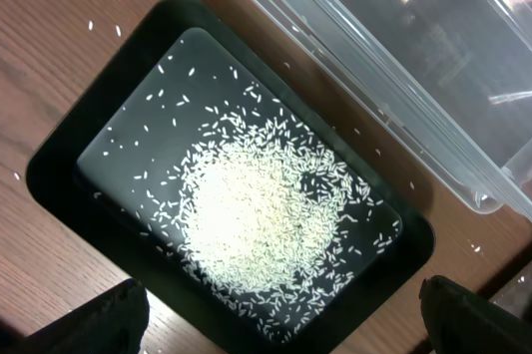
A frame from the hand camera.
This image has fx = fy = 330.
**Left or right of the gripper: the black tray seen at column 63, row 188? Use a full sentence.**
To bring the tool in line with the black tray seen at column 63, row 188, nudge it left.

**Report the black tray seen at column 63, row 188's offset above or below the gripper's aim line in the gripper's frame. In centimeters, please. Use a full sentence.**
For the arm to point straight at the black tray seen at column 63, row 188, its up/down shift in the tool frame is 5.0 cm down.

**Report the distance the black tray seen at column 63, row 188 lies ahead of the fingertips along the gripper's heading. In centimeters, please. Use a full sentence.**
The along-axis distance from the fingertips to the black tray seen at column 63, row 188 works out to 16.0 cm.

